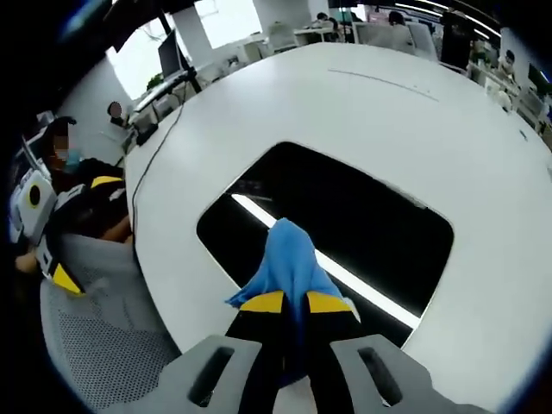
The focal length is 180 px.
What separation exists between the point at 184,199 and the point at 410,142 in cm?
30.3

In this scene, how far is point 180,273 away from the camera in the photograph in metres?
0.16

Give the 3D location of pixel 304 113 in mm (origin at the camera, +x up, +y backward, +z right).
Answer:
(153, -255, 28)

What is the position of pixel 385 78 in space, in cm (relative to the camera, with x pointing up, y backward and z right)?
(31.1, -29.6, 23.2)

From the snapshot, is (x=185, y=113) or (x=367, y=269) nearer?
(x=367, y=269)

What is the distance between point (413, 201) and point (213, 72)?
508.6 centimetres

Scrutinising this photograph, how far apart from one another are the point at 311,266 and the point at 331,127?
18.9cm

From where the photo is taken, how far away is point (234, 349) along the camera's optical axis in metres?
0.05

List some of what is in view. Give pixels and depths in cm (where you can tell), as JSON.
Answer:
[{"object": "mirror", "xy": [362, 211]}, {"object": "grey mesh chair", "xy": [95, 344]}, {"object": "blue cloth", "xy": [289, 250], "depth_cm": 12.0}]

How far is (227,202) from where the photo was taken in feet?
0.62

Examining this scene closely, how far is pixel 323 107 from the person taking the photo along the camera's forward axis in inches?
10.05

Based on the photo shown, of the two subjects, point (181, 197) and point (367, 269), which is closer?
point (367, 269)

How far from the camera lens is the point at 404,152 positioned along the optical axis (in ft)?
0.57

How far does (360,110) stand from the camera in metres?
0.23

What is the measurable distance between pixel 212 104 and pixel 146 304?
45.9 centimetres

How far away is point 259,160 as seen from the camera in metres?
0.21

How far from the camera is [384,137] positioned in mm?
194

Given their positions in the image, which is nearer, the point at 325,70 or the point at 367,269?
the point at 367,269
